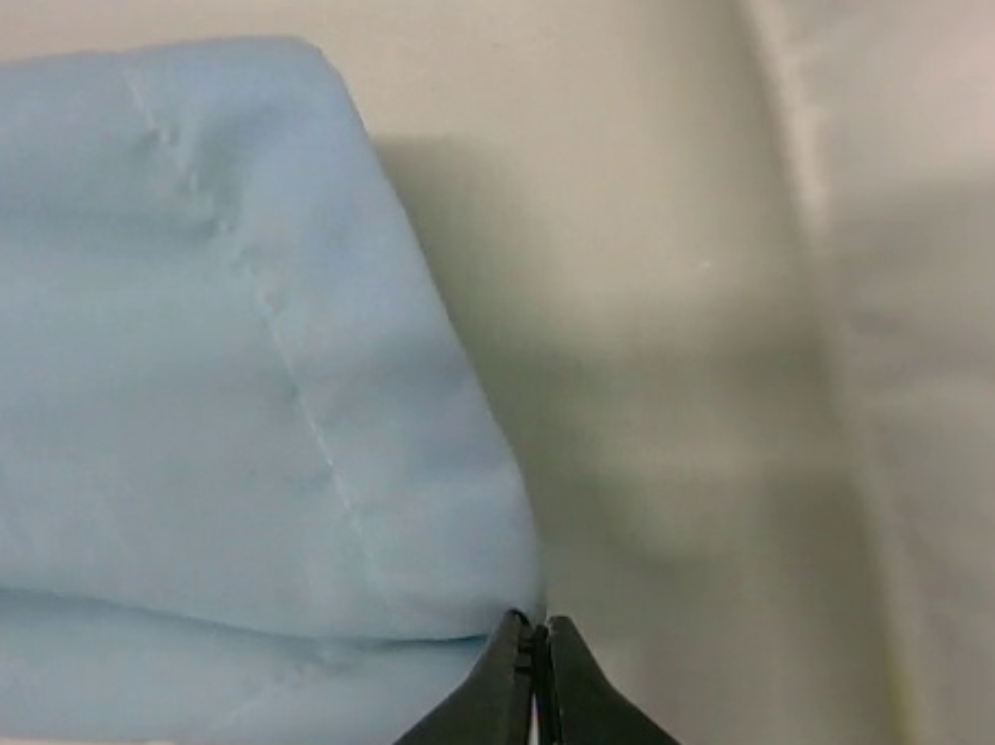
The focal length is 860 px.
Question: Does the blue fabric at (101, 299) appear on the left or right relative to the tool tip?
Answer: left

Question: What's the distance from my viewpoint to the blue fabric at (101, 299)?
Answer: 7.2 in

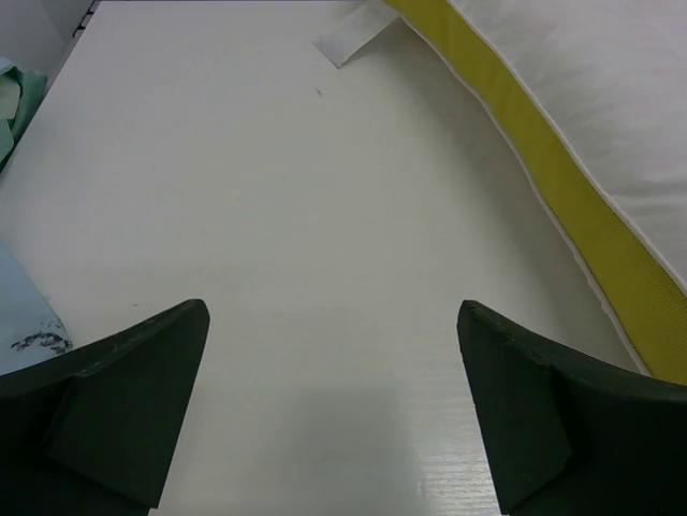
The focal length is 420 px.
Question: Does the white tag at (355, 32) appear on the left or right relative to the tool tip?
Answer: right

Question: What's the distance from my viewpoint to the white tag at (355, 32)?
Answer: 15.2 in

